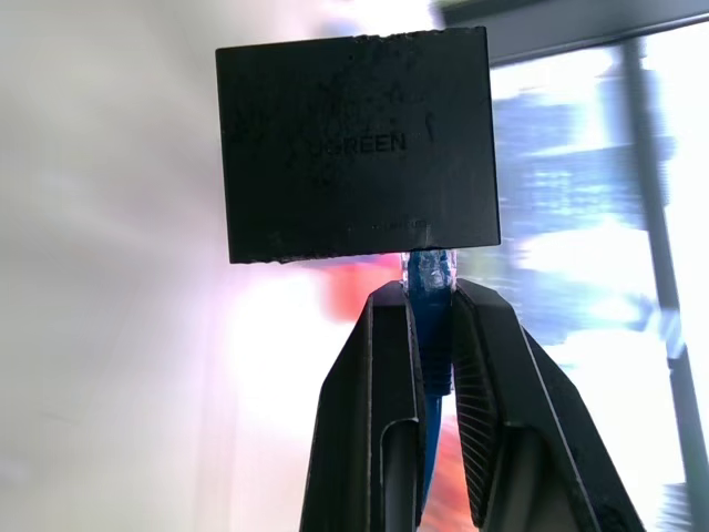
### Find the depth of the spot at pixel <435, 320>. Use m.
About 0.088 meters

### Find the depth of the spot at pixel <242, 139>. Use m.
About 0.082 meters

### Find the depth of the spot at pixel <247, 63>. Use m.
About 0.081 meters

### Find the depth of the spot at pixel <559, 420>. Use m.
About 0.061 meters

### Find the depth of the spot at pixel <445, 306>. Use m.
About 0.088 meters

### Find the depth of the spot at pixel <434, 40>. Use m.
About 0.081 meters

